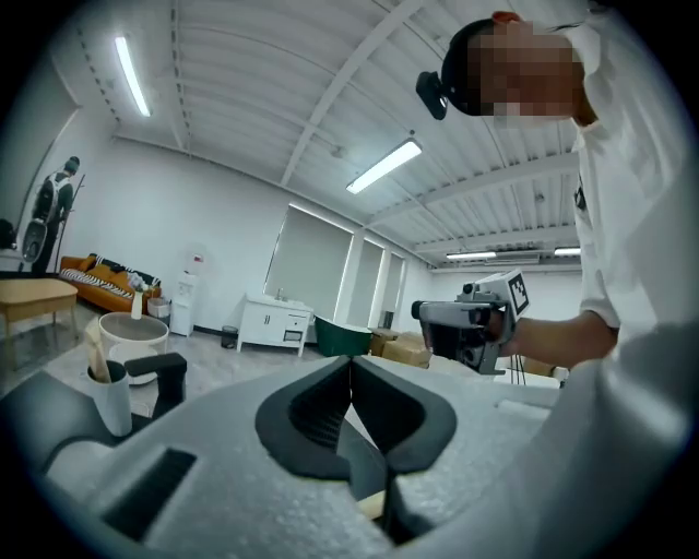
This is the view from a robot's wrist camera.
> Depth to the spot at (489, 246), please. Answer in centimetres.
Approx. 322.8 cm.
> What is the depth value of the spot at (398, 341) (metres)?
Approx. 2.906 m.
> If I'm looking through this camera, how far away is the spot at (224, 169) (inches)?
Approx. 87.1 in.
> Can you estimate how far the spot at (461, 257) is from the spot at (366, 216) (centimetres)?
Approx. 246.0 cm.
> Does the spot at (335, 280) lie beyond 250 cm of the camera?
Yes.
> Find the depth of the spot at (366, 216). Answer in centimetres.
Approx. 359.5 cm.
